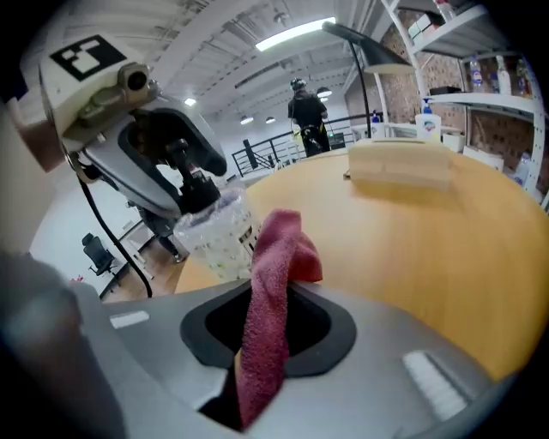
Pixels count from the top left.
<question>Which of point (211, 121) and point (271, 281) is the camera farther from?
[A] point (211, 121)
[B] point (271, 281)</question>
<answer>[A] point (211, 121)</answer>
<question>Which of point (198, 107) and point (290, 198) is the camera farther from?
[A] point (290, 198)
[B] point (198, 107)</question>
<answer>[B] point (198, 107)</answer>
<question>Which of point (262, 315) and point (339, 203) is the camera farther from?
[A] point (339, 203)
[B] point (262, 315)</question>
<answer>[A] point (339, 203)</answer>
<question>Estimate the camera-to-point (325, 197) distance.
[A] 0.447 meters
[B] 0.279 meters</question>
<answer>[B] 0.279 meters</answer>
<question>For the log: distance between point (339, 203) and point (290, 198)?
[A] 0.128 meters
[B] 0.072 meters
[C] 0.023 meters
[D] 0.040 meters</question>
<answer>[A] 0.128 meters</answer>
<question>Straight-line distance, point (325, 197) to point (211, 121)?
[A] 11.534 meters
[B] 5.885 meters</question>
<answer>[B] 5.885 meters</answer>
